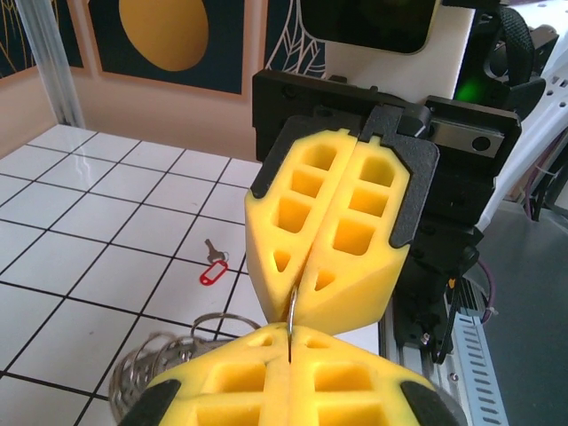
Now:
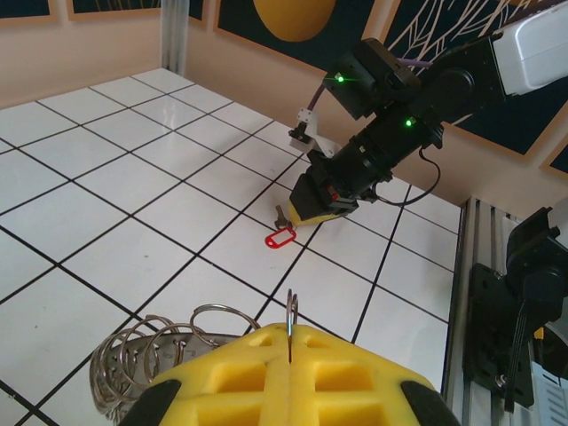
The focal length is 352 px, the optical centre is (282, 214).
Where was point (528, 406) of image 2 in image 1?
[450, 352]
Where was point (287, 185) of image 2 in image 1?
[211, 214]
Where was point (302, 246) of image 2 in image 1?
[236, 272]
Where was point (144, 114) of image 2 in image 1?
[52, 183]
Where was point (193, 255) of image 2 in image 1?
[136, 316]
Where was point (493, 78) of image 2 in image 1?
moved
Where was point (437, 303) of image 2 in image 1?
hidden
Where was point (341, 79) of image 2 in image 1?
moved
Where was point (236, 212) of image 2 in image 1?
[168, 259]
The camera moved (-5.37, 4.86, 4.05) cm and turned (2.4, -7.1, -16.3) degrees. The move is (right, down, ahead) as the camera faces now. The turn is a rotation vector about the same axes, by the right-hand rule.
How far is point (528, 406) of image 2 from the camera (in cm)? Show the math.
Match in image 1: (450, 352)
Lens distortion: small
Without the rotation = (450, 352) rotated by (-2.4, 7.1, 16.3) degrees = (458, 431)
Disparity in x = 458 - 528 = -70 px
Pixels from centre = 458 - 282 = 176 px
Depth = (focal length * move right - pixels from centre * move ahead) / disparity = (352 * (-5.37) - 176 * 4.05) / (-70) = (-1890.24 - 712.8) / (-70) = -2603.04 / (-70) = 37.2 cm
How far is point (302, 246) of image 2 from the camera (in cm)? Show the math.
Match in image 1: (236, 272)
Lens distortion: small
Without the rotation = (236, 272) rotated by (-2.4, 7.1, 16.3) degrees = (263, 277)
Disparity in x = 263 - 302 = -39 px
Pixels from centre = 263 - 282 = -19 px
Depth = (focal length * move right - pixels from centre * move ahead) / disparity = (352 * (-5.37) - (-19) * 4.05) / (-39) = (-1890.24 - (-76.95)) / (-39) = -1813.29 / (-39) = 46.5 cm
